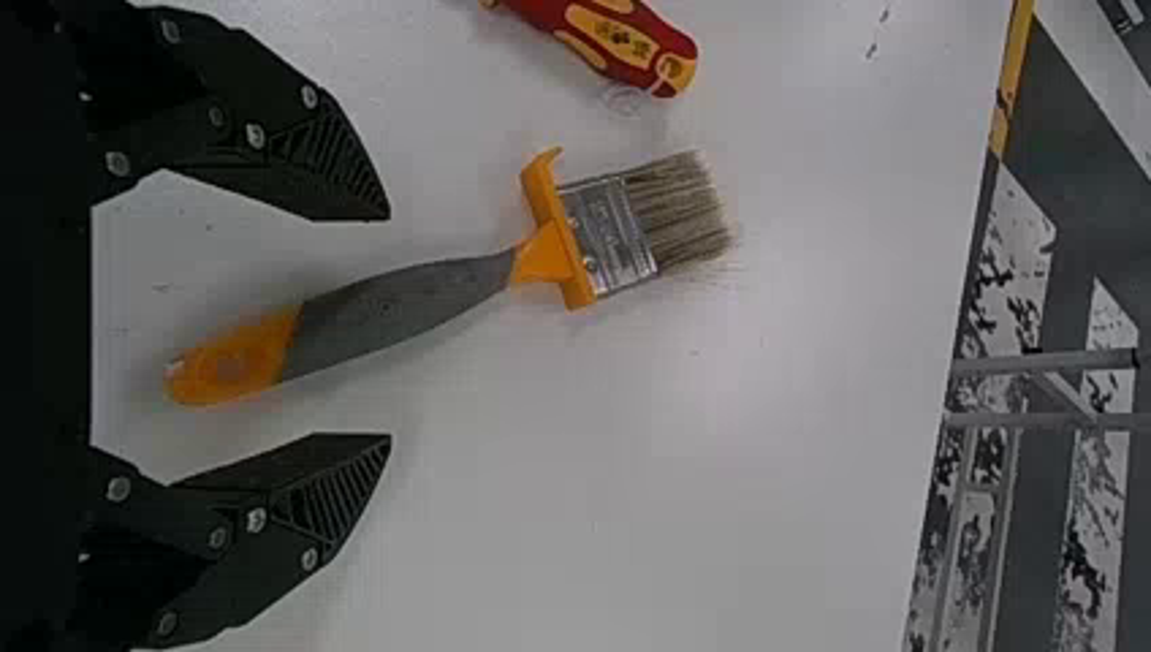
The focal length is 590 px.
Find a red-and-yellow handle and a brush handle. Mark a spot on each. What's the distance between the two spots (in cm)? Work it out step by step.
Red-and-yellow handle: pixel (642, 52), depth ~ 25.2 cm
Brush handle: pixel (362, 319), depth ~ 19.2 cm
Gap across the image ~ 15.0 cm
Depth gap = 25.2 - 19.2 = 6.0 cm
Distance = sqrt(gap across the image**2 + depth gap**2) = sqrt(15.0**2 + 6.0**2) = 16.2 cm
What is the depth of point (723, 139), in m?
0.310
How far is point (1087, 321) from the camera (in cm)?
223.7
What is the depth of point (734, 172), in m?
0.311
